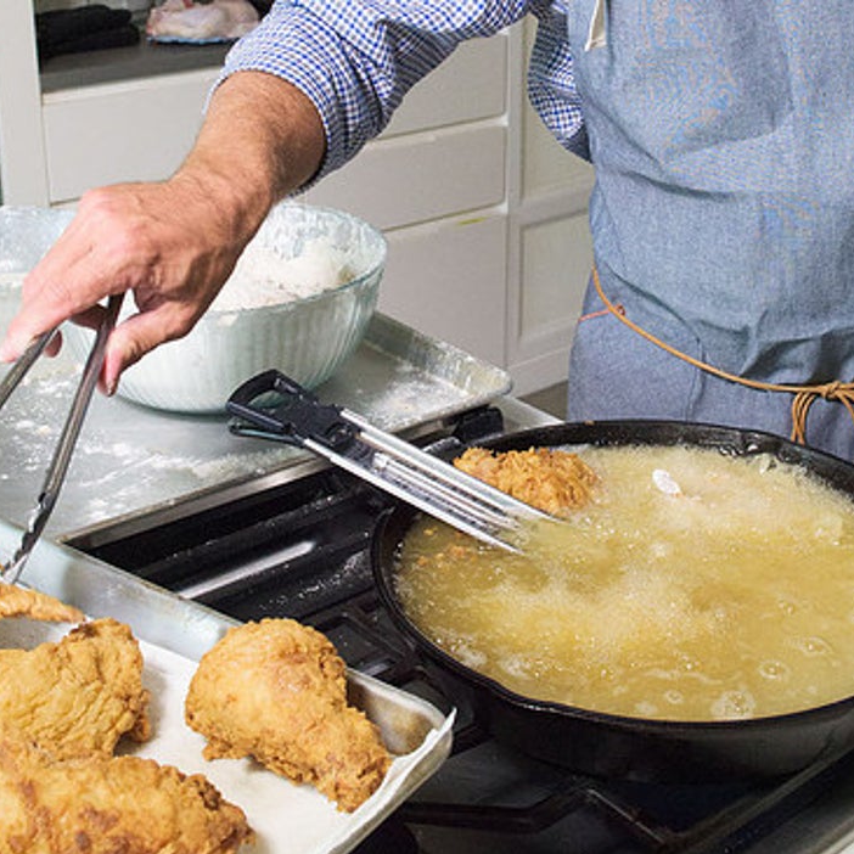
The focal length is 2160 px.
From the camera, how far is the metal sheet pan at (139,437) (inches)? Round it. 59 inches.
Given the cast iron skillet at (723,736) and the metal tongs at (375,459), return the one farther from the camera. The metal tongs.
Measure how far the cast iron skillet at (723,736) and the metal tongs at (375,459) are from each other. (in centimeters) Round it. 38 centimeters.
